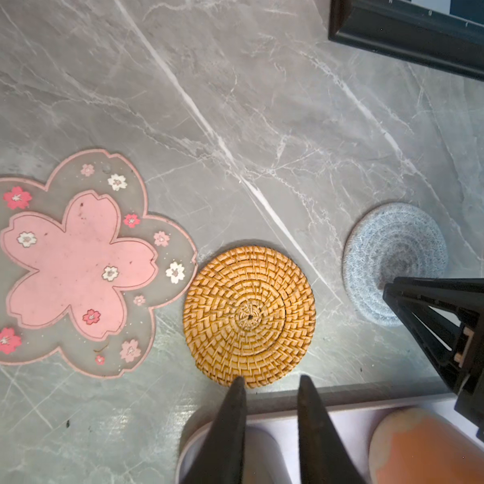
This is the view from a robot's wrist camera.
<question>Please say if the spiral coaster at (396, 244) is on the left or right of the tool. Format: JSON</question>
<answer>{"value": "right"}</answer>
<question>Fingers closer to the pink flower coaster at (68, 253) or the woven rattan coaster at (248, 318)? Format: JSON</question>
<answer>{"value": "woven rattan coaster"}</answer>
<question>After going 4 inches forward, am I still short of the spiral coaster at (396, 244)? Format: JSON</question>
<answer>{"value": true}</answer>
